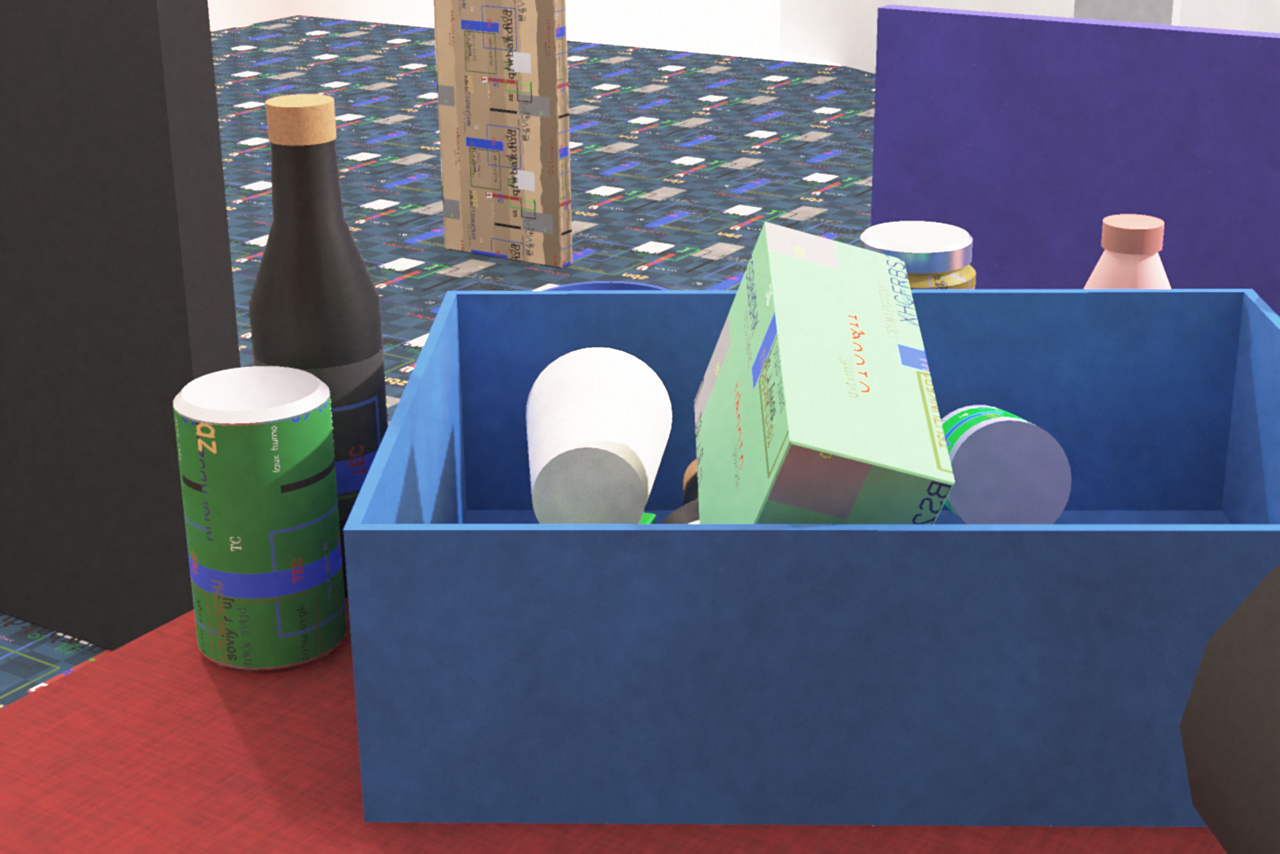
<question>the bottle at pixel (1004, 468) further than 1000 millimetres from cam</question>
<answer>Nope</answer>
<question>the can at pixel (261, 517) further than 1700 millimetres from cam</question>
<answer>Nope</answer>
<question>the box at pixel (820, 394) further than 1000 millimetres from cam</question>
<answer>Nope</answer>
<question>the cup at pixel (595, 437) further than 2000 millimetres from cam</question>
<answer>Nope</answer>
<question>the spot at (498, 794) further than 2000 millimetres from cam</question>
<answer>Nope</answer>
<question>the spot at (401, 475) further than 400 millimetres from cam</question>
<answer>Yep</answer>
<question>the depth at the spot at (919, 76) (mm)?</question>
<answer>1409 millimetres</answer>
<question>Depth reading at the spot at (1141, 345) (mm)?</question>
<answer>953 millimetres</answer>
